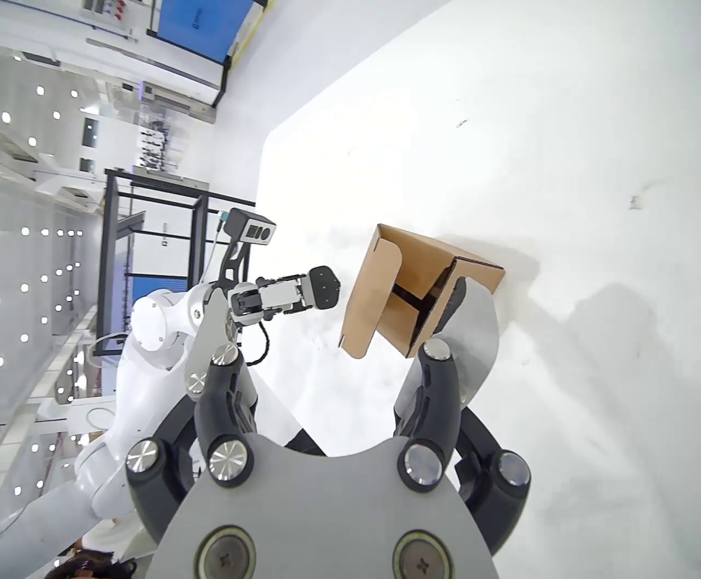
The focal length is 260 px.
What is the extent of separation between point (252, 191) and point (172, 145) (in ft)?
8.748

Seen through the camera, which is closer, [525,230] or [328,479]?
[328,479]

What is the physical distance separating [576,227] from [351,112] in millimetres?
346

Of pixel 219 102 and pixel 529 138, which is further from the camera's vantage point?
pixel 219 102

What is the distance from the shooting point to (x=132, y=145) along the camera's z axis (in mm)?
3899

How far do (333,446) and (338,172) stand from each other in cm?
41.0

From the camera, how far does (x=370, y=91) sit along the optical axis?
0.368 meters

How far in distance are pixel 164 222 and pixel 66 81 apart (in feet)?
8.674

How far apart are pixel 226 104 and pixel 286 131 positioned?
3221mm

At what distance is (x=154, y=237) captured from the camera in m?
3.245

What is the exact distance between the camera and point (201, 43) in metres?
2.627

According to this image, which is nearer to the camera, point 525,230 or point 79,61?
point 525,230

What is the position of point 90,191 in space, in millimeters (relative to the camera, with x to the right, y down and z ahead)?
(-3740, -1264, 3848)

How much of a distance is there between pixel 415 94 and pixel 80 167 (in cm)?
535.5

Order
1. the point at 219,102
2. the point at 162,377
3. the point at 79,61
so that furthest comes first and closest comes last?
1. the point at 219,102
2. the point at 79,61
3. the point at 162,377

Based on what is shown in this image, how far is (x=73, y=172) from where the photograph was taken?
12.132 feet

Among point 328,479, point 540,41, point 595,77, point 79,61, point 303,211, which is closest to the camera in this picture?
point 328,479

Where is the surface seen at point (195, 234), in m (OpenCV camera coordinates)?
(-0.713, -0.199, 1.325)

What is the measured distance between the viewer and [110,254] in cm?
102.1

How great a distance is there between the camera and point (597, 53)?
16.4 centimetres

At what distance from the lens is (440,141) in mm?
273

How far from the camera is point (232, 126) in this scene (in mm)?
2830

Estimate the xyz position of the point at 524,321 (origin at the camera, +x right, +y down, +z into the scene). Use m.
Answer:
(0.148, 0.037, 0.199)
